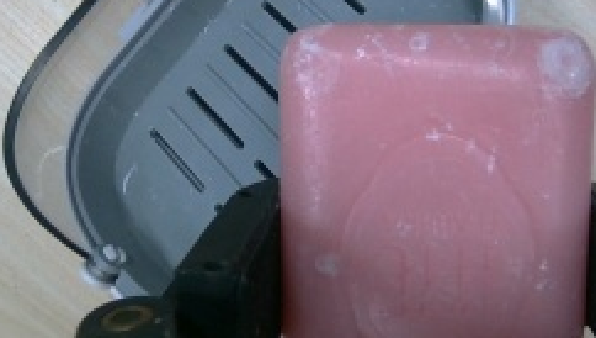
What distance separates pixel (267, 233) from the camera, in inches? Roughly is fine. Estimated at 3 in.
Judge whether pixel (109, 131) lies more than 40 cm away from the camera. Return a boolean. false
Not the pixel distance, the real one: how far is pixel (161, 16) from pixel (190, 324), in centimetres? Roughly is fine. That's roughly 10 cm.
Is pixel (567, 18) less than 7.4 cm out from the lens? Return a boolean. false
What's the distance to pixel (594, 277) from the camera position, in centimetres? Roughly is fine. Depth: 8 cm.
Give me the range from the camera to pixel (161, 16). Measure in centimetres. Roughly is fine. Roughly 15 cm from the viewpoint.
